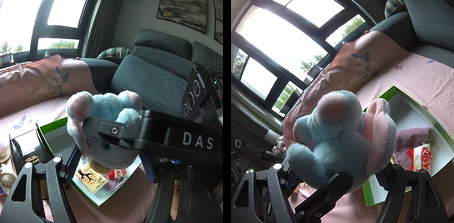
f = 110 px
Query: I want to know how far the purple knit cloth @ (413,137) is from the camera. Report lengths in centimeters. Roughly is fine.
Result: 20 cm.
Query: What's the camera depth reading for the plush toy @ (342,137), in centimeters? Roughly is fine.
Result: 8 cm.
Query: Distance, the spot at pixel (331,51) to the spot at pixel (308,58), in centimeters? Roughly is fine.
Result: 31 cm.
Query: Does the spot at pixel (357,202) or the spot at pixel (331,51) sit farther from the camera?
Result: The spot at pixel (331,51).
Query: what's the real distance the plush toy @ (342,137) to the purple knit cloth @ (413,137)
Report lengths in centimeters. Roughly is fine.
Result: 20 cm.
